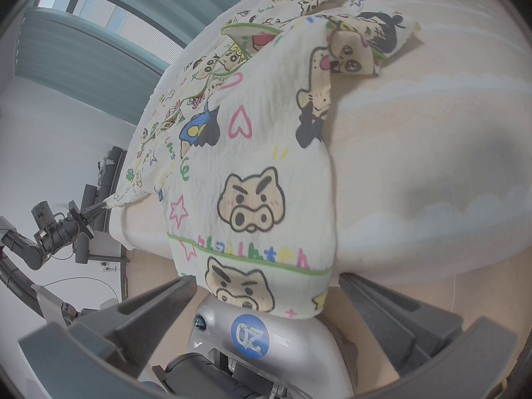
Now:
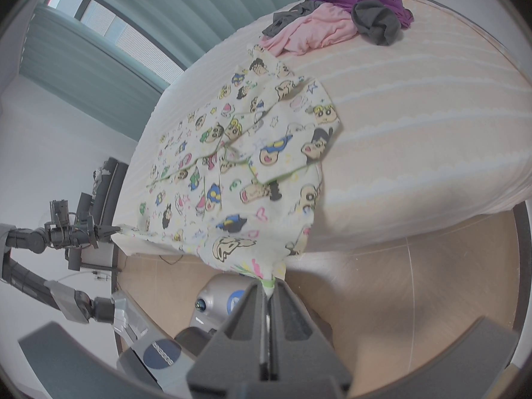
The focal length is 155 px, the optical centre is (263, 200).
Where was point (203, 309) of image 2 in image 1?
[204, 328]
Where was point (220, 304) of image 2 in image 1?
[223, 325]
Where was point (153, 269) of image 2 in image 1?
[158, 262]
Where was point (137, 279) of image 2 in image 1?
[144, 270]
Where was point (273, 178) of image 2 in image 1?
moved
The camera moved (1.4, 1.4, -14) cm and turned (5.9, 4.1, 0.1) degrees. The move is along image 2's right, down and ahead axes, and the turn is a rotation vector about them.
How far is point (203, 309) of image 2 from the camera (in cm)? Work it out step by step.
Same point in image 1: (204, 328)
Lens distortion: too large to triangulate
Estimated depth ≈ 40.2 cm
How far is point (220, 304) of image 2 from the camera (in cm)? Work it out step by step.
Same point in image 1: (223, 325)
Lens distortion: too large to triangulate
Estimated depth ≈ 39.2 cm
